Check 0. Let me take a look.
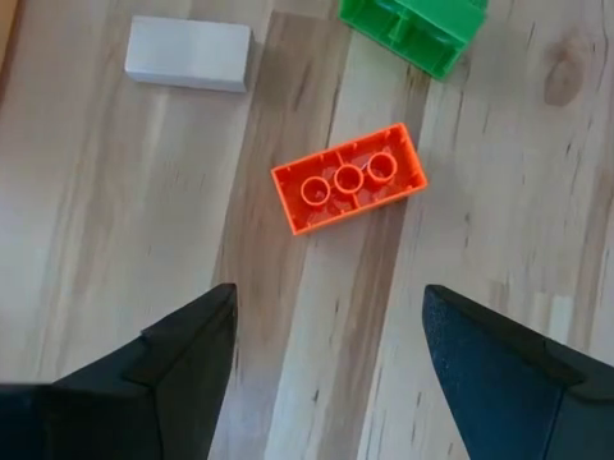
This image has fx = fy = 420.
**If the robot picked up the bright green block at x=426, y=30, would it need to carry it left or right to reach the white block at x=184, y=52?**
left

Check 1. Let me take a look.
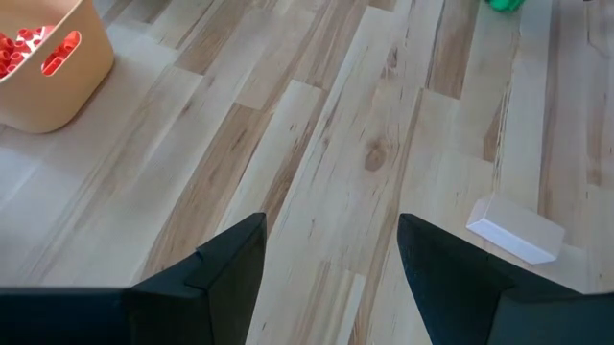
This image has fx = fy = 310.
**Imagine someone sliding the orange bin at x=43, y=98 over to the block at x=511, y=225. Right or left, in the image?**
right

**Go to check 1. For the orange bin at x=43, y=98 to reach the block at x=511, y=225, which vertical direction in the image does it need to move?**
down

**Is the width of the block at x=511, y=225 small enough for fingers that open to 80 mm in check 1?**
Yes

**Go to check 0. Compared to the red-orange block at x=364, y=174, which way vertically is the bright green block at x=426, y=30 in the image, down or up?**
up

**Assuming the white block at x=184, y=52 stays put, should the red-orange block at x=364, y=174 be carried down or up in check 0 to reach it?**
up

